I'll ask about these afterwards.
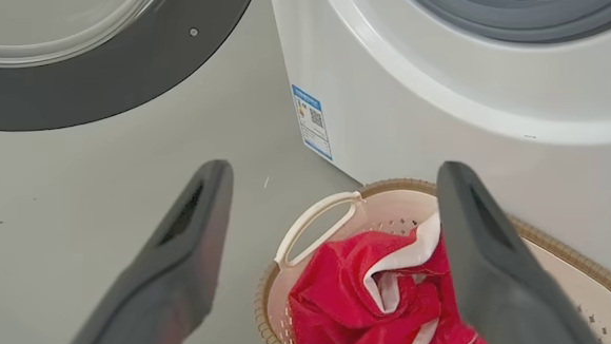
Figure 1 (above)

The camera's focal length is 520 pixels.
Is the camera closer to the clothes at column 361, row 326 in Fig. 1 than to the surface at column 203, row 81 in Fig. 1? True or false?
true
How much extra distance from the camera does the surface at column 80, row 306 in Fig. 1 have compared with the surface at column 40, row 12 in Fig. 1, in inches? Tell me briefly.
Depth difference is 9.5 inches.
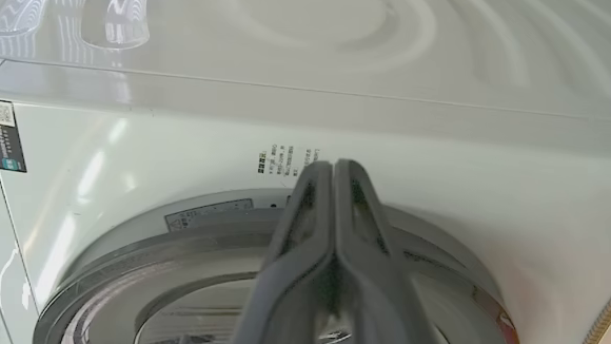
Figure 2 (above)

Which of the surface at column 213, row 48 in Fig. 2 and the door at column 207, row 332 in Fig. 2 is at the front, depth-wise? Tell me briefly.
The surface at column 213, row 48 in Fig. 2 is nearer.
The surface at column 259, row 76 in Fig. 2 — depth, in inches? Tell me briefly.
I'd say 17.9 inches.
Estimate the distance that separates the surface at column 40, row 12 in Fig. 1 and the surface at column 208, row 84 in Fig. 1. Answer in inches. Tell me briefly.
About 24.5 inches, straight-line.
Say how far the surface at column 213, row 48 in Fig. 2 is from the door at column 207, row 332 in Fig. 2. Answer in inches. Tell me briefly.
It comes to 11.8 inches.
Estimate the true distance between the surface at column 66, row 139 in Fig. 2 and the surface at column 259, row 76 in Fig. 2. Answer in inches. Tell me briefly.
It comes to 6.5 inches.
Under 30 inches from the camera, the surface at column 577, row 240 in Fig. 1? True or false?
true
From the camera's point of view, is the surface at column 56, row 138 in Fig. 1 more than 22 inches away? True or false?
true
